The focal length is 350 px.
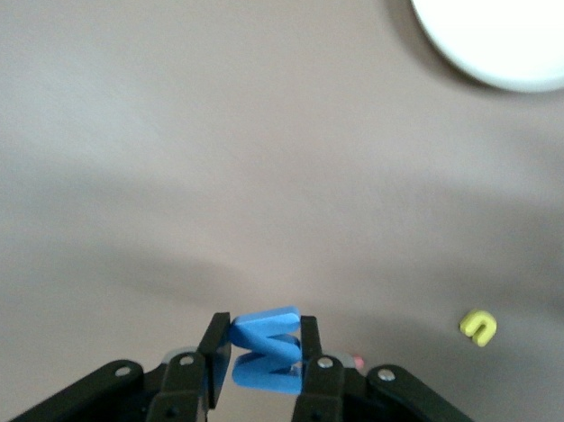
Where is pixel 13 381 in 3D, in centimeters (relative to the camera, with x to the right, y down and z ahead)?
(-22.2, 14.0, 28.8)

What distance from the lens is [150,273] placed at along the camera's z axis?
0.288 meters

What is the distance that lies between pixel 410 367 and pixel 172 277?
0.217 metres

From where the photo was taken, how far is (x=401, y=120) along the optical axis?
0.289m

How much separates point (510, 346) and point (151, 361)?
0.309m

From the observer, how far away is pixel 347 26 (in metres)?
0.285

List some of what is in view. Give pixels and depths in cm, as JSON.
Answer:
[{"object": "yellow letter", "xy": [479, 327], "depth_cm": 29.7}, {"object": "blue zigzag letter", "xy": [266, 325], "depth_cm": 14.4}]

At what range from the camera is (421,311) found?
0.971ft

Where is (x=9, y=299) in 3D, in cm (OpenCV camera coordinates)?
(-22.3, 7.2, 28.6)

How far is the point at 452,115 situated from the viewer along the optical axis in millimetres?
290

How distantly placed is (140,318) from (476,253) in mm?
289

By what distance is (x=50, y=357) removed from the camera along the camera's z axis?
11.35 inches

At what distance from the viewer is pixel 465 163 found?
292 millimetres

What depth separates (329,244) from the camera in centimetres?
29.1

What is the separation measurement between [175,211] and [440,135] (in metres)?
0.229
